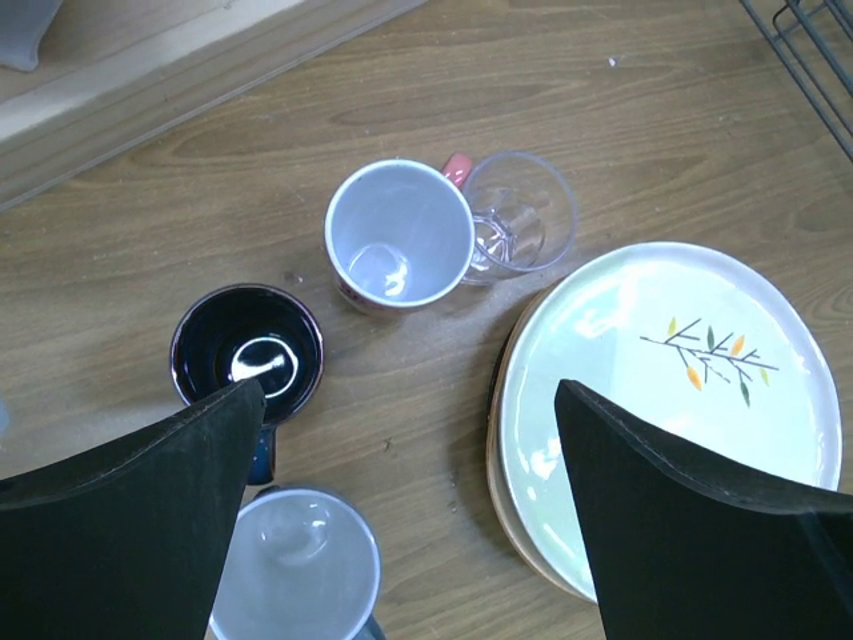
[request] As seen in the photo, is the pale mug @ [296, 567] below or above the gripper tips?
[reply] Below
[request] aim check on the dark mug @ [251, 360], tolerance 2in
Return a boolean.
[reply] False
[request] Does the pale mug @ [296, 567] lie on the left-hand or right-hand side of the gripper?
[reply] left
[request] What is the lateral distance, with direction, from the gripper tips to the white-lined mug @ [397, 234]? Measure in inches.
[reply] left by 0.5
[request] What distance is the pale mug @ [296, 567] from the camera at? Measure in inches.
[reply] 10.8
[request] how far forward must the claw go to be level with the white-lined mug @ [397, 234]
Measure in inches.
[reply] 6.0
